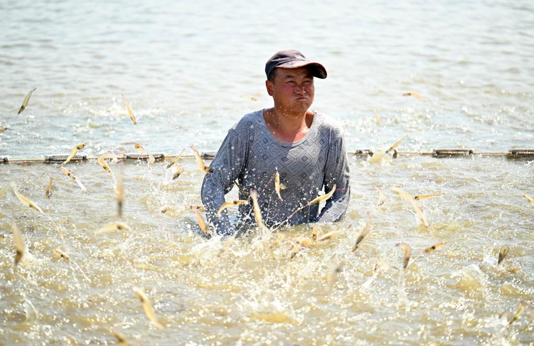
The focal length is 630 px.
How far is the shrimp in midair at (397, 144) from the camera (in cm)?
602.7
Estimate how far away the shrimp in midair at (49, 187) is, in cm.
536.7
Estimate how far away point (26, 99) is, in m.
4.738
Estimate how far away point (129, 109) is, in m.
4.928
